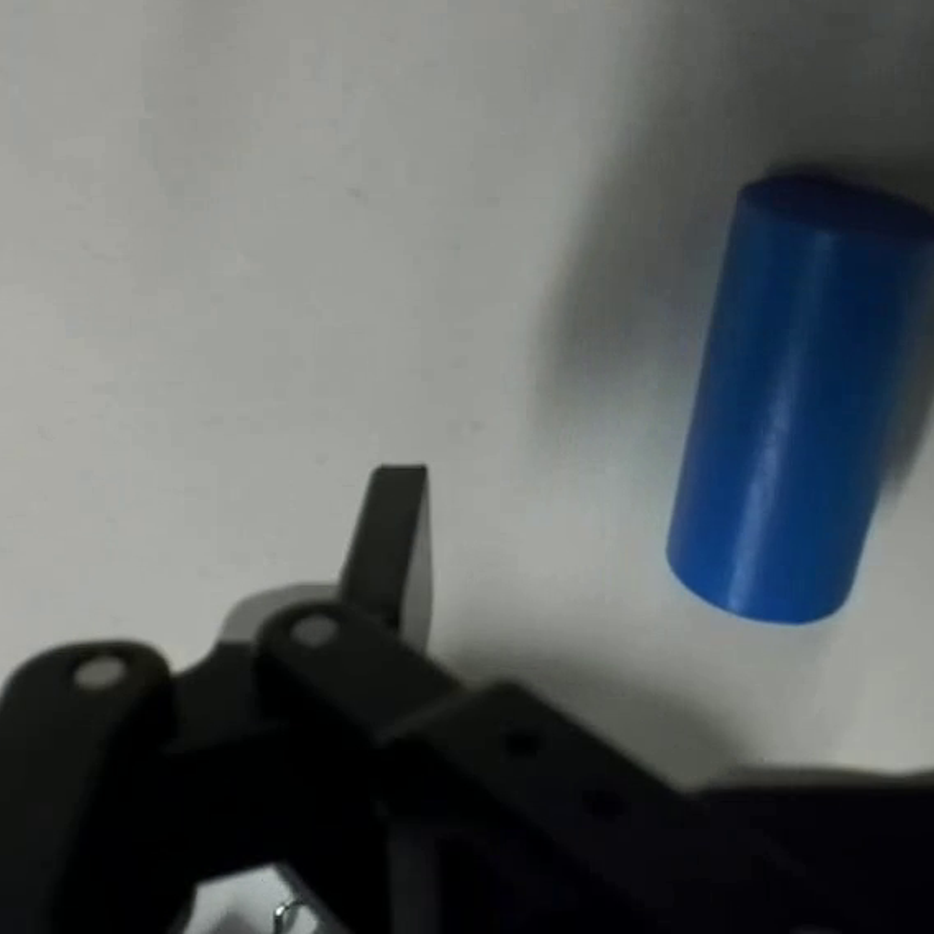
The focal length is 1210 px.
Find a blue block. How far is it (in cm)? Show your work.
Pixel: (804, 398)
Endpoints: (765, 622), (855, 182)
Size in the image = √((855 − 765)² + (622 − 182)²) = 449 px
Physical size ≈ 6.4 cm
Depth = focal length × physical size ÷ size in the image = 1210 × 6.4 ÷ 449 = 17.2 cm
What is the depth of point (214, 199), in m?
0.17
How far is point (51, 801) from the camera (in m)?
0.09
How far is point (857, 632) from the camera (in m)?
0.21
